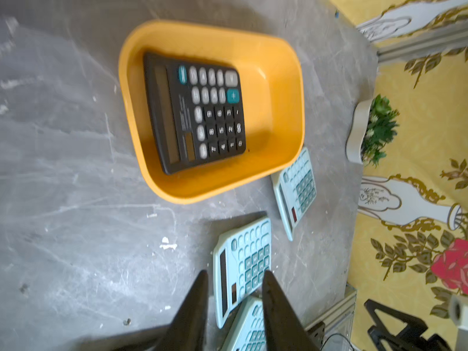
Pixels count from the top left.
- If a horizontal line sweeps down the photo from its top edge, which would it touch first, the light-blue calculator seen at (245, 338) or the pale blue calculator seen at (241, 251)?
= the pale blue calculator
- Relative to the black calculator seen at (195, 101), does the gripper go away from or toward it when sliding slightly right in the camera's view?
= away from
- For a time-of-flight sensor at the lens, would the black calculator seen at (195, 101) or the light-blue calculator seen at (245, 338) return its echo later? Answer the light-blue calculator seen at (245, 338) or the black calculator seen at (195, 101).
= the light-blue calculator
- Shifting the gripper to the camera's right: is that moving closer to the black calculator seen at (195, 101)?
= no
